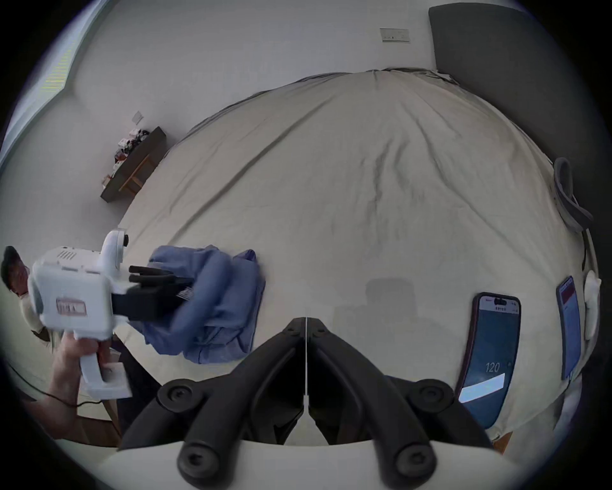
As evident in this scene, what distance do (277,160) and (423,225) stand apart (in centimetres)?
30.9

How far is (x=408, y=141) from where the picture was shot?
285mm

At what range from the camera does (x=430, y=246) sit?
0.187 m

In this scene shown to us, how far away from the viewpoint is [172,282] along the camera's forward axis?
17.3cm

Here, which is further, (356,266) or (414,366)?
(356,266)

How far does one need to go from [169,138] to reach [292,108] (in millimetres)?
1527

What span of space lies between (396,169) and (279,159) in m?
0.240

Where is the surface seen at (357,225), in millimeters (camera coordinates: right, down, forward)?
(67, -26, 231)

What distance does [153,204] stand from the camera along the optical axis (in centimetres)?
52.8

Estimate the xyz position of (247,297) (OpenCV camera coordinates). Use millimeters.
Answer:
(-70, 62, 204)

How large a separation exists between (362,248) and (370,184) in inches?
4.38

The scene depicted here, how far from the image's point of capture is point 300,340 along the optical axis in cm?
8.2

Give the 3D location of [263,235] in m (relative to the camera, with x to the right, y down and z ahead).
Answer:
(-0.064, -0.014, 0.268)

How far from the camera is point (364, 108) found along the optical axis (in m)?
0.395

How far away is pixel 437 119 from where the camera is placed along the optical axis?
0.298 metres

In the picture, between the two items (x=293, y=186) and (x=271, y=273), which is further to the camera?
(x=293, y=186)

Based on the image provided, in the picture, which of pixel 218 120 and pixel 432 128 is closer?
pixel 432 128

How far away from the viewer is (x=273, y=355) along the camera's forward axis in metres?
0.069

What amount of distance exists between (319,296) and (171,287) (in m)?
0.175

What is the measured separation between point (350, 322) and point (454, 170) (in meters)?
0.296

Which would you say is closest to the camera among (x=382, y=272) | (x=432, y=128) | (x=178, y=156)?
(x=382, y=272)

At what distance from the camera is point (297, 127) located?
424 mm

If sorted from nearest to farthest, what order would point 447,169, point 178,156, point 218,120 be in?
point 447,169 < point 178,156 < point 218,120
